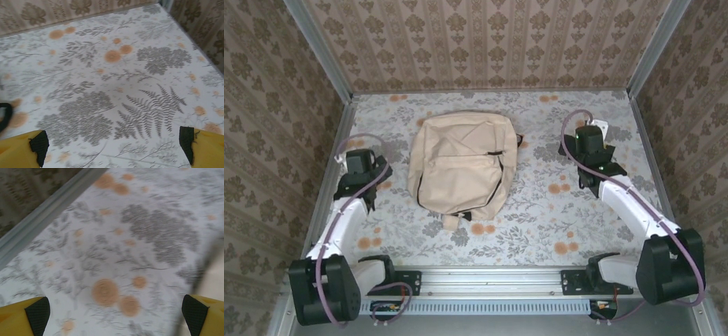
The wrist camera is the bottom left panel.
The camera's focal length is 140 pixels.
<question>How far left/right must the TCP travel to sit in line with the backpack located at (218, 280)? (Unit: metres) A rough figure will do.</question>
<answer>0.16 right</answer>
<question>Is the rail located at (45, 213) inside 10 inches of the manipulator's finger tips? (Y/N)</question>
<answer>Y</answer>
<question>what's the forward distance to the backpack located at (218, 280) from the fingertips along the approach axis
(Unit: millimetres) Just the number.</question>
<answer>102</answer>
